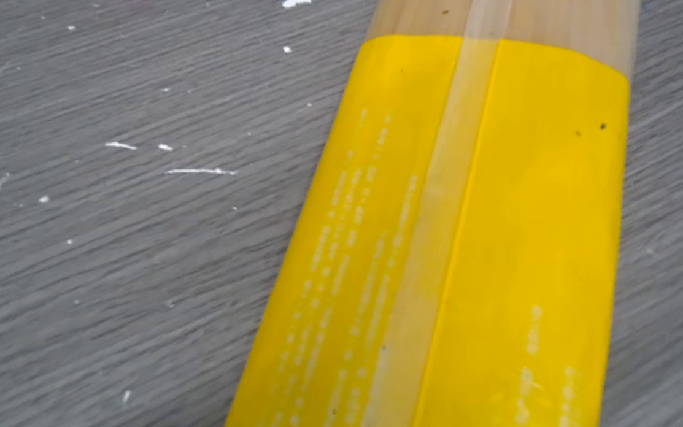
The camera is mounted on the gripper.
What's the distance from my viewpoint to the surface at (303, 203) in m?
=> 0.126 meters
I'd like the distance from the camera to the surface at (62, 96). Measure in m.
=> 0.142 meters
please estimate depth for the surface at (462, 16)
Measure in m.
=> 0.123 meters
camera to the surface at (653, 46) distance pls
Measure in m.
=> 0.149 meters
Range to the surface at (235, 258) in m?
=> 0.120 meters
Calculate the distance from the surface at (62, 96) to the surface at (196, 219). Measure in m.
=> 0.062 meters
